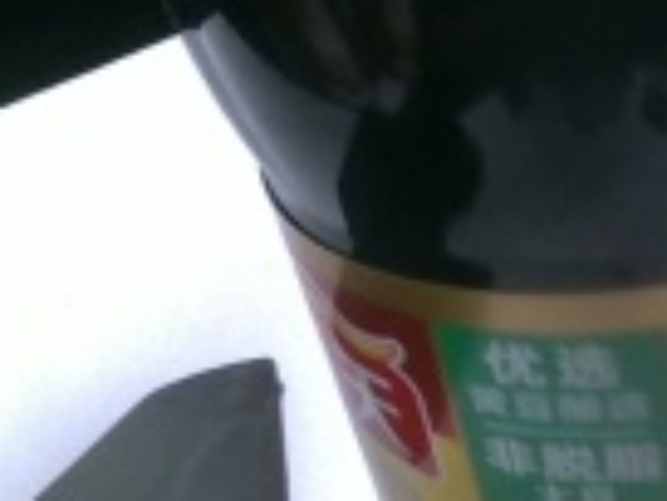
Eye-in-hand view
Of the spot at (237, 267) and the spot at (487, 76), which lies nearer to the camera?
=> The spot at (487, 76).
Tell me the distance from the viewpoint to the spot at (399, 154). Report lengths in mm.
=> Roughly 69 millimeters.
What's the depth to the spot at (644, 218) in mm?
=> Roughly 65 millimeters.
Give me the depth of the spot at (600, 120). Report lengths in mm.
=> Roughly 62 millimeters.
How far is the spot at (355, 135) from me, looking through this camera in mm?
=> Roughly 70 millimeters.
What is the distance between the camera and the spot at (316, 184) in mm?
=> Roughly 77 millimeters.
